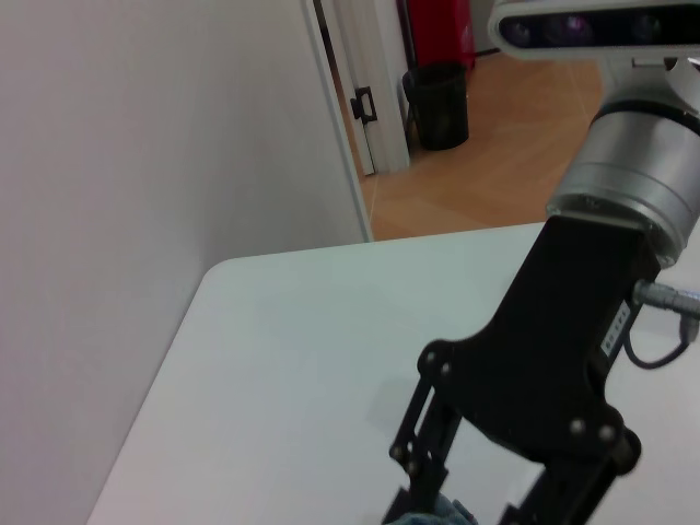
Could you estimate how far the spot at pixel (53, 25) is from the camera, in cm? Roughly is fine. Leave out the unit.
50

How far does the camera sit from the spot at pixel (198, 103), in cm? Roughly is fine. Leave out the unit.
73

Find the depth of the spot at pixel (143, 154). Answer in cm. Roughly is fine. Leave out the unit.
60

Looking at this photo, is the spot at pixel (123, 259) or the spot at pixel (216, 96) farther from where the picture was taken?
spot at pixel (216, 96)

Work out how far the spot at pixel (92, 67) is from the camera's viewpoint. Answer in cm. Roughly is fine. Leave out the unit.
54

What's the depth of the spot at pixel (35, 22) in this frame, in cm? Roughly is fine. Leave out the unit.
48

